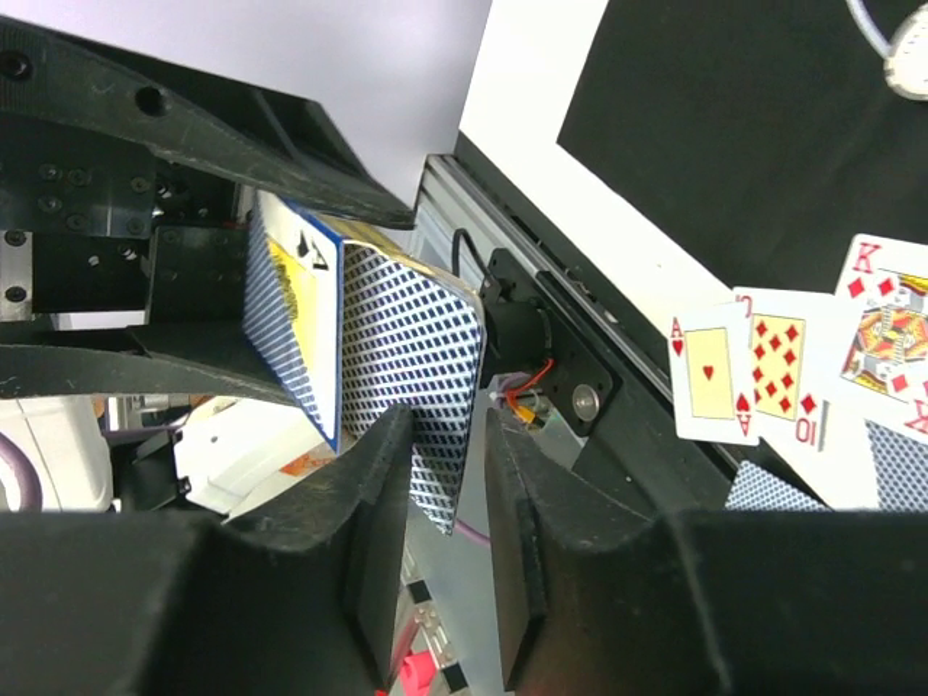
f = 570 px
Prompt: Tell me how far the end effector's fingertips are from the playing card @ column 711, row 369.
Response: 10.8 inches.

